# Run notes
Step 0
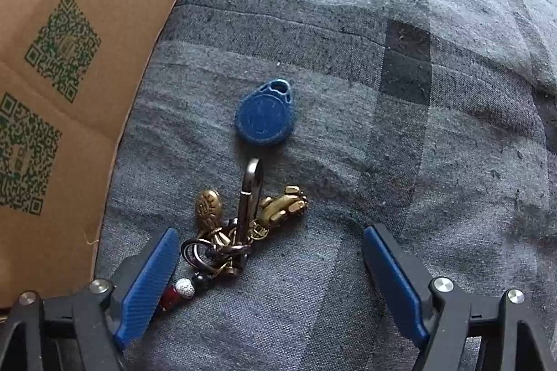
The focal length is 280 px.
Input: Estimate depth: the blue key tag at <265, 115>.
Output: 12.3 cm
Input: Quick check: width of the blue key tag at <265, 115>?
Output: 2.6 cm
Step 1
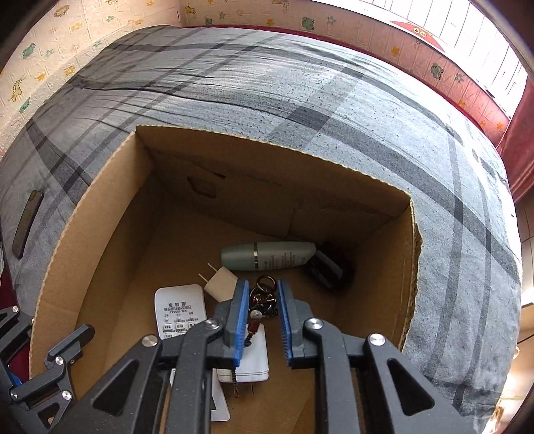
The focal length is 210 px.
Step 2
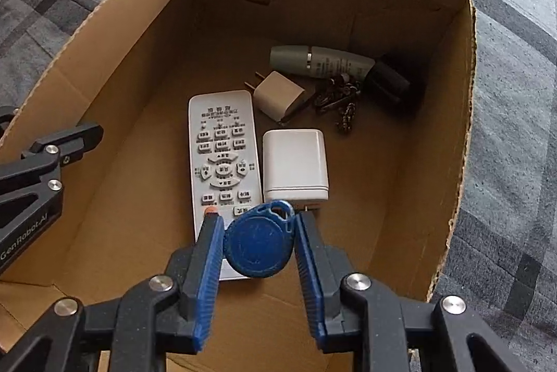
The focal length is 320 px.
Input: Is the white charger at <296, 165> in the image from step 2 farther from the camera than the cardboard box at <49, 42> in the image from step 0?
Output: yes
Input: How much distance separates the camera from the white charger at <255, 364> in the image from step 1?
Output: 13.7 cm
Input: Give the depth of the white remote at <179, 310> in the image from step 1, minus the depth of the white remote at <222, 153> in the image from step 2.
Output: -6.0 cm
